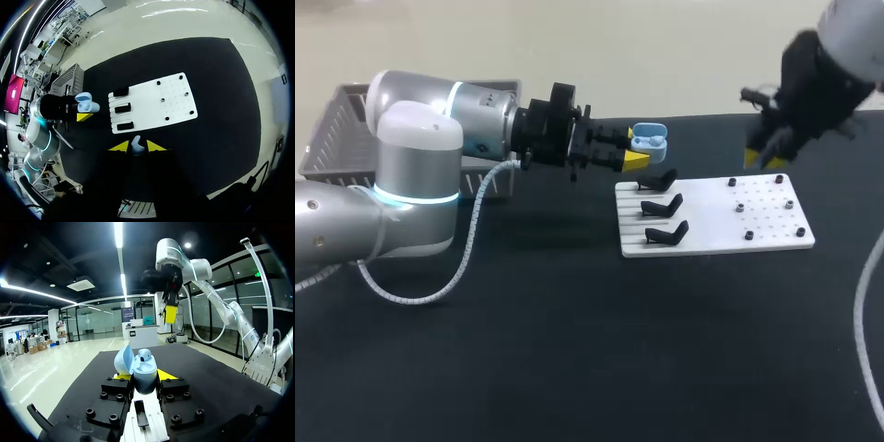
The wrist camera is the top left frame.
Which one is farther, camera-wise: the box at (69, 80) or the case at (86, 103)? The box.
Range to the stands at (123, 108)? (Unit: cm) 31.6 cm.
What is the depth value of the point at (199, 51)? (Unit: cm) 30.0 cm.
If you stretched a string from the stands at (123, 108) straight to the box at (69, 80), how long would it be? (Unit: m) 0.489 m.
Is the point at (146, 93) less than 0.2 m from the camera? No.
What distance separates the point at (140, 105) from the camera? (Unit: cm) 32.4 cm.
